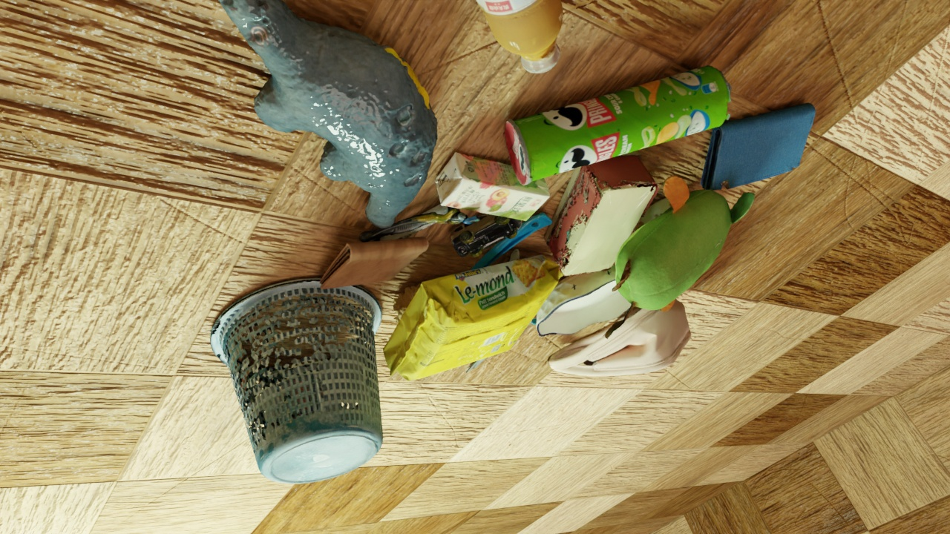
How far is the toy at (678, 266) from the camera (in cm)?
85.8
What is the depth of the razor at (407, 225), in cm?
78.6
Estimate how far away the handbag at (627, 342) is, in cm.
112.8
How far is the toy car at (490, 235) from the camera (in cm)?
84.5
